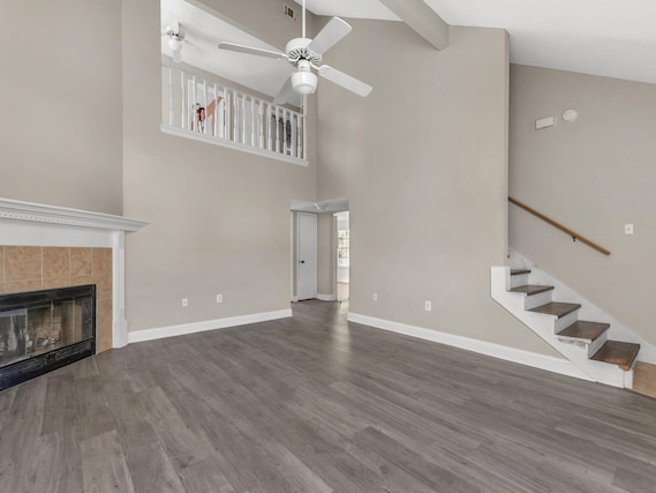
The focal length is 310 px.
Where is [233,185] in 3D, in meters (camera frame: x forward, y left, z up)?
(4.67, 1.43, 0.92)

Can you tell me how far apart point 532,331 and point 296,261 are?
15.7 feet

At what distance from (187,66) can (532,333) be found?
23.8ft

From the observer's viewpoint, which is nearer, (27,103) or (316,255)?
(27,103)

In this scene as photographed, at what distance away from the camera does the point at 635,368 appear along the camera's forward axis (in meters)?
2.94

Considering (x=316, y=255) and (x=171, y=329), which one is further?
(x=316, y=255)

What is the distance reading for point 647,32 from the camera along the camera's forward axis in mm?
2277

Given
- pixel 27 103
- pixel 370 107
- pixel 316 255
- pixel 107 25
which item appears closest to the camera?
pixel 27 103

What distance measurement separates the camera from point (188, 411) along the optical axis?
7.19 feet

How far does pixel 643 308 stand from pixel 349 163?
13.1 ft

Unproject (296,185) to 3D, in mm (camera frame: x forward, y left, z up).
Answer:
(5388, 542, 1069)

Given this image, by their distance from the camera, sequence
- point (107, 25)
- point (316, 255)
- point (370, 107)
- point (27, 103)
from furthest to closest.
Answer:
point (316, 255) → point (370, 107) → point (107, 25) → point (27, 103)

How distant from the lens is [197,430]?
1.97 meters

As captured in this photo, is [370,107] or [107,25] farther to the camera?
[370,107]

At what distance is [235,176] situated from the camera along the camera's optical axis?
469 cm

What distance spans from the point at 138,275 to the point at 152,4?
344cm

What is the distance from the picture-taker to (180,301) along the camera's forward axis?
13.6 ft

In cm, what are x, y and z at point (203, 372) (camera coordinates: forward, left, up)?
(289, 116, -117)

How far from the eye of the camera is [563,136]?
3.62m

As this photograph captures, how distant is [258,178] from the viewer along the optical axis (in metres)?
4.94

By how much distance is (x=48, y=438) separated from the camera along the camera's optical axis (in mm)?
1883

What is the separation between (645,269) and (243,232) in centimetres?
487

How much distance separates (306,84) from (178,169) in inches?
92.6
